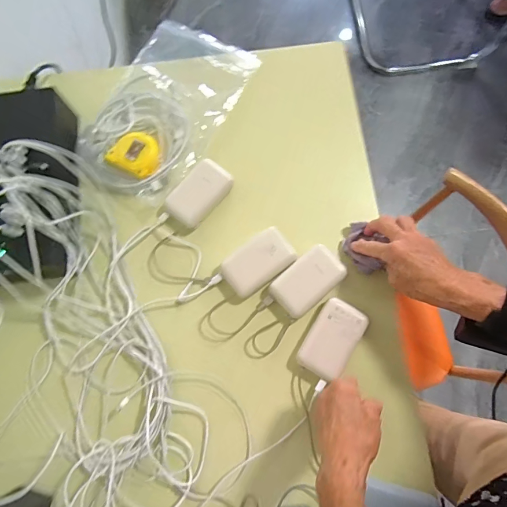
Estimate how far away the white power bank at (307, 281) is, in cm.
52.2
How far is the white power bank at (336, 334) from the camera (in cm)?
50.4
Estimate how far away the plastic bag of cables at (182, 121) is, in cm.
60.4
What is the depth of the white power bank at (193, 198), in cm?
56.1
